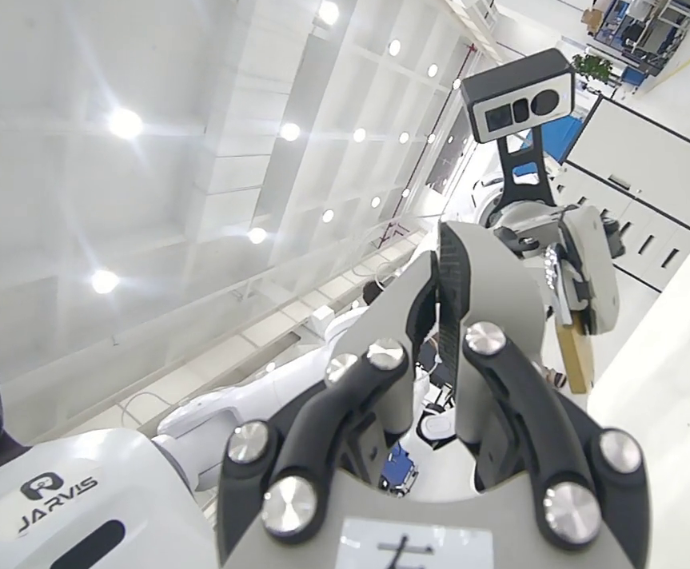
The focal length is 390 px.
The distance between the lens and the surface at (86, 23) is 2.51 m.
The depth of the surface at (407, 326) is 0.10 m.
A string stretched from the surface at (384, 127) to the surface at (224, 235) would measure 3.00 m.
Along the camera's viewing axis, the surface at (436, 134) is 6.28 m out.
